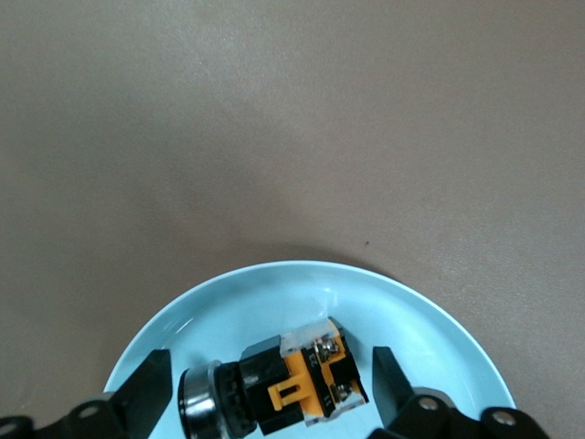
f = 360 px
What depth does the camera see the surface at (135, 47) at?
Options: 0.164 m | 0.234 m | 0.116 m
0.164 m
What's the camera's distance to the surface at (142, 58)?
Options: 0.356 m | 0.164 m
0.164 m
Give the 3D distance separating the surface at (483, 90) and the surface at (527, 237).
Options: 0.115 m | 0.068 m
0.068 m
